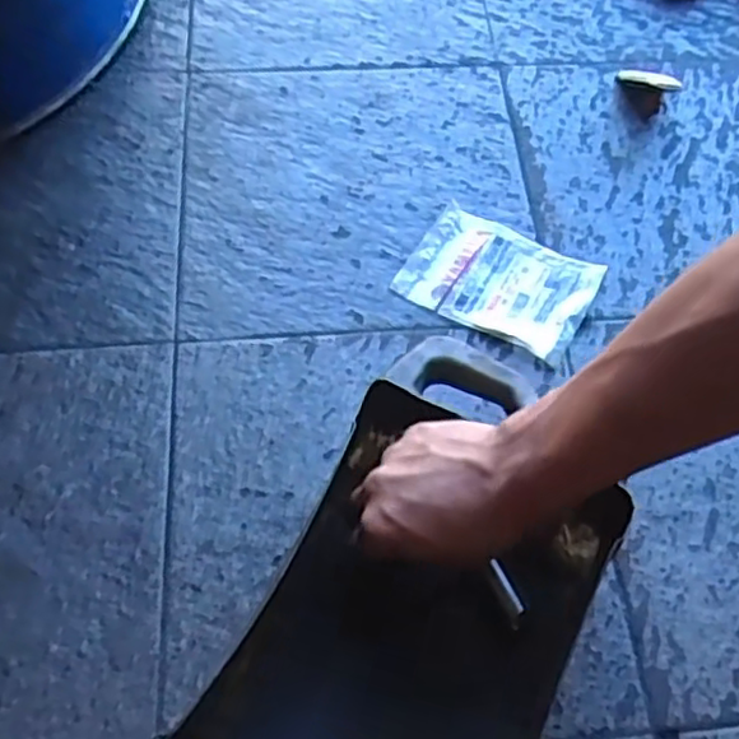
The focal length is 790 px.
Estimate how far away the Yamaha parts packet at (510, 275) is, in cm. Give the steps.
Edge pixels: (416, 247), (583, 320)
Real span ≈ 14.9 cm
Span in pixels = √((583 − 416)² + (320 − 247)²) = 182 px
Depth = focal length × real span ÷ span in pixels = 790 × 14.9 ÷ 182 = 64.7 cm
